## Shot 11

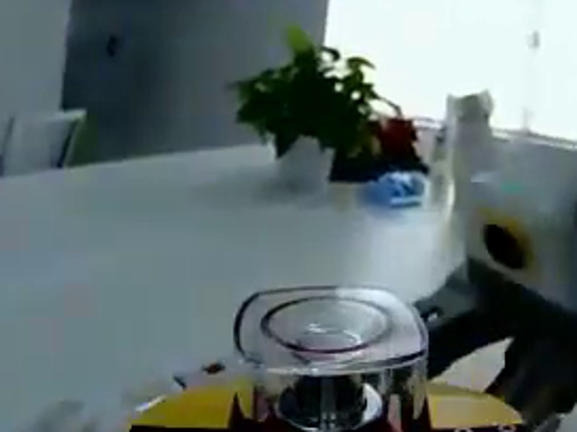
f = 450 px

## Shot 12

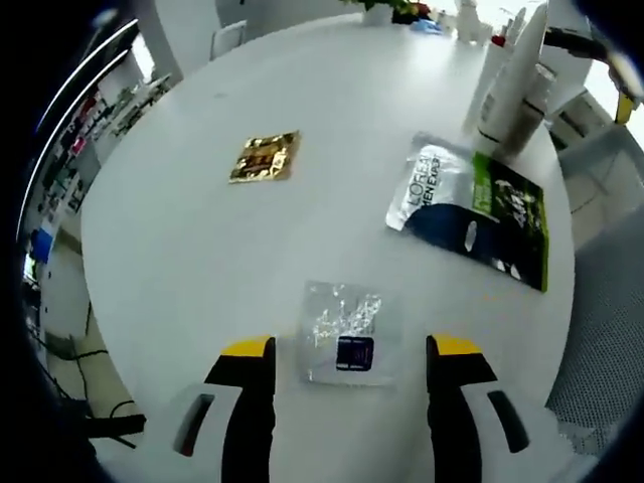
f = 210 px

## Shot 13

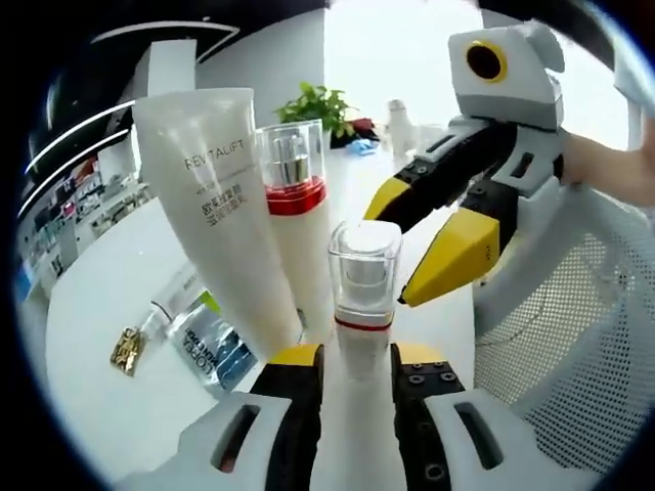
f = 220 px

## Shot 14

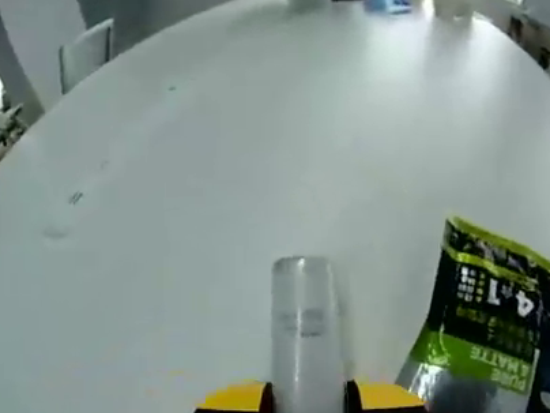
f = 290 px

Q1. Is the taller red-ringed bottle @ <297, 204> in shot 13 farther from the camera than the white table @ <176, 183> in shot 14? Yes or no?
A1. No

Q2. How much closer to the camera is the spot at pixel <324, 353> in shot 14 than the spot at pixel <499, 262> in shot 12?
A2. 0.034m

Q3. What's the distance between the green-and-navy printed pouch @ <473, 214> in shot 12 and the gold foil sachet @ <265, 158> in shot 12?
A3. 0.194m

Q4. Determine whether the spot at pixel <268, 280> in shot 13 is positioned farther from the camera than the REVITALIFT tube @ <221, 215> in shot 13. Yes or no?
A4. Yes

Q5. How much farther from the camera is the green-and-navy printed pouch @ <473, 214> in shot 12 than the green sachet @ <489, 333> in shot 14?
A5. 0.041m

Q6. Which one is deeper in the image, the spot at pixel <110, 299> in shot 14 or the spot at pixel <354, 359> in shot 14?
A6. The spot at pixel <110, 299> in shot 14

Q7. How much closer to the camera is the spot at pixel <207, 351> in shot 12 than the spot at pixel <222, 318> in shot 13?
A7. 0.065m

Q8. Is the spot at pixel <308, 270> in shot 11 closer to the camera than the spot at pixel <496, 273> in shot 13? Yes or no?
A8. No

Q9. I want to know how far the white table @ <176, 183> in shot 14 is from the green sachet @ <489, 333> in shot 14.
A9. 0.231m

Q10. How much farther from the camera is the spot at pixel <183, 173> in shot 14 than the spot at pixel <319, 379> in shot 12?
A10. 0.111m

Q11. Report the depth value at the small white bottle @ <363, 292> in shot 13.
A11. 0.085m

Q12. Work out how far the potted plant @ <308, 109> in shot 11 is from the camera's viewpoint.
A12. 0.995m

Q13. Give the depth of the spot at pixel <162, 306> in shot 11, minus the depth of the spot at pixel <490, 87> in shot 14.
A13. 0.168m

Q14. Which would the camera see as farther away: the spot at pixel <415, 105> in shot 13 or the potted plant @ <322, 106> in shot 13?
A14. The spot at pixel <415, 105> in shot 13

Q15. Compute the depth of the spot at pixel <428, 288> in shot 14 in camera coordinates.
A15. 0.132m

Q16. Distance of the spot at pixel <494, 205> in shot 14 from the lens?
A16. 0.160m

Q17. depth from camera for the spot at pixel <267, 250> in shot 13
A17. 0.097m

